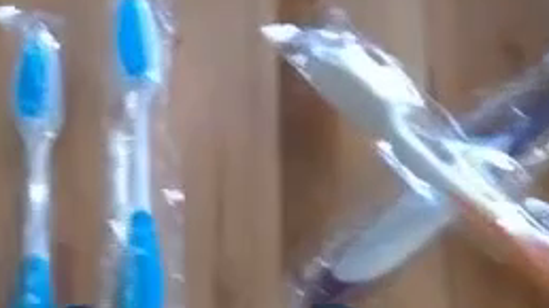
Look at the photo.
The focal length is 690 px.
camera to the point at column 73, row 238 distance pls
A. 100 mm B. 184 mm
B. 184 mm
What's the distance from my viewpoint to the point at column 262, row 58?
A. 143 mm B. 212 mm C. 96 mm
B. 212 mm
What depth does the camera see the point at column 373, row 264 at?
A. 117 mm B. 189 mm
B. 189 mm
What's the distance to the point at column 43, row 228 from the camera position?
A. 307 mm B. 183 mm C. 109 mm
B. 183 mm
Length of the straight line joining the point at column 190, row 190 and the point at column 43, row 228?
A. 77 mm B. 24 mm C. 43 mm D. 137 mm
C. 43 mm
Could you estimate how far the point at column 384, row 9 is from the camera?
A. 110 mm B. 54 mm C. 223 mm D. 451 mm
C. 223 mm
